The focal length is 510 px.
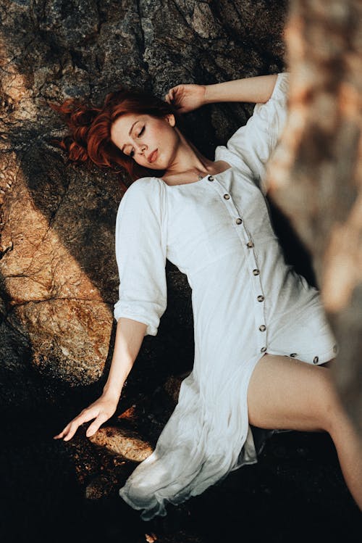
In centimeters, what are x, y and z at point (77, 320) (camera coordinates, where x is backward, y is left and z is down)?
(-287, 58, 27)

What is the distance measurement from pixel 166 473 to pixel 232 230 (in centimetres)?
118

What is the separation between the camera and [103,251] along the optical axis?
2953mm

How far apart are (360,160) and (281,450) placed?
2306mm

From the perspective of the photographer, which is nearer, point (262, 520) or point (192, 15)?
point (262, 520)

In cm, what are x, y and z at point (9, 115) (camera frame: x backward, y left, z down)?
(-319, 108, -97)

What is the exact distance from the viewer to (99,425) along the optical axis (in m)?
2.29

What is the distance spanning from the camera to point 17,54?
3.20 metres

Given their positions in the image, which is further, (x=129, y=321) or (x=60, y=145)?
(x=60, y=145)

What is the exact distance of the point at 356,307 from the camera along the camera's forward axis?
480mm

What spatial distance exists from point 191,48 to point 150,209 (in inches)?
53.5

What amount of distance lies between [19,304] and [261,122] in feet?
5.64

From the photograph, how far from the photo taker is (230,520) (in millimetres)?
2222

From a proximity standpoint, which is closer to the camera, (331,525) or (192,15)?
(331,525)

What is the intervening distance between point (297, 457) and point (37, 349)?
58.9 inches

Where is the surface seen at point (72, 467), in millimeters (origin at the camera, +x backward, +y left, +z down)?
(-2466, 528, 946)

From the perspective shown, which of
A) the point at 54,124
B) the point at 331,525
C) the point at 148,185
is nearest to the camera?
the point at 331,525

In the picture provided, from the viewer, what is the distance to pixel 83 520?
221cm

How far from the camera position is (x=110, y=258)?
2957 millimetres

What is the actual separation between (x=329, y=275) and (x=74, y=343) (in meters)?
2.49

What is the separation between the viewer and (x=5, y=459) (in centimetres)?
246

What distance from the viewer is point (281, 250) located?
8.64ft

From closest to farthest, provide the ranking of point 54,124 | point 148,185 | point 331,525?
point 331,525 < point 148,185 < point 54,124
